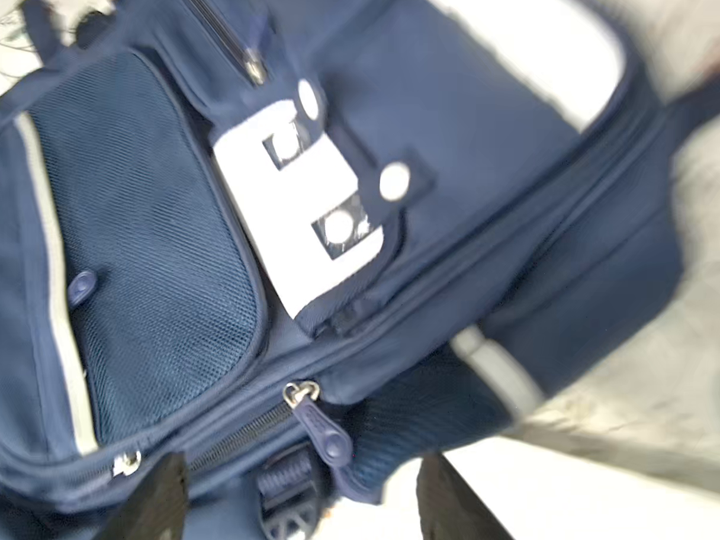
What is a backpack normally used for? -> It is normally used for carrying personal belongings on one's back.
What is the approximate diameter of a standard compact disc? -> About 12 centimetres.
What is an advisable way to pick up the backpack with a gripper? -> Grip a strap or handle firmly.
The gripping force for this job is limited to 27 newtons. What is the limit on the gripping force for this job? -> The gripping force is limited to 27 newtons.
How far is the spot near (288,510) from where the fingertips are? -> Around 0.079 m
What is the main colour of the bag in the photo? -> The bag is mainly navy blue.
